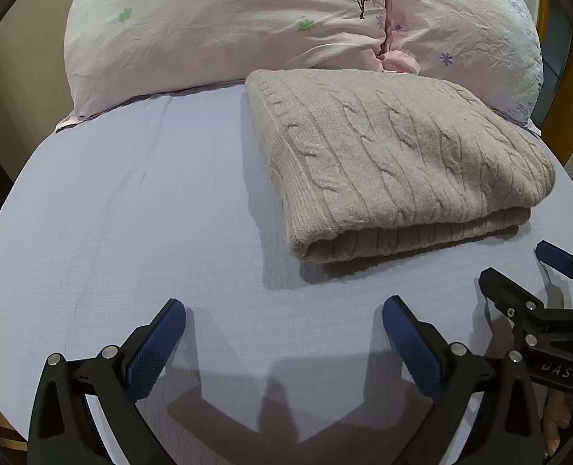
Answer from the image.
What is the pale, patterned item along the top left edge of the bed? A white pillow
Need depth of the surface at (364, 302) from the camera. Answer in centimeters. 12.9
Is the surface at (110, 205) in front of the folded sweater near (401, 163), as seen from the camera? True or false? False
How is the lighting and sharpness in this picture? Softly lit and fairly clear
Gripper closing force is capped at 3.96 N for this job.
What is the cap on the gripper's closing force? The gripper's closing force is capped at 3.96 N.
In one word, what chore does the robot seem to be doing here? Folding
